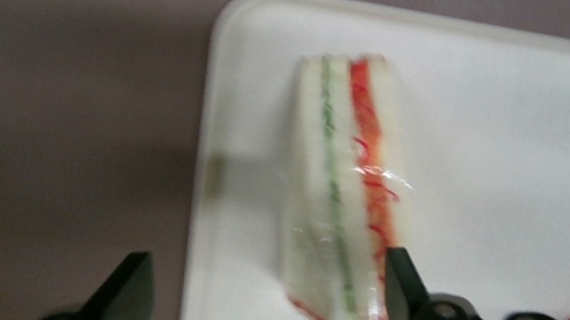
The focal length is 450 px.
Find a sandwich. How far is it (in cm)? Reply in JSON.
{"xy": [343, 190], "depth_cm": 21.5}
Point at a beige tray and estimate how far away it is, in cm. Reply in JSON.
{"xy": [539, 167], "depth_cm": 29.3}
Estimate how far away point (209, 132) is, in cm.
25.9
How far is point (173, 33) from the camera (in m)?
0.25
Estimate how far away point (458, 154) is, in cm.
28.4
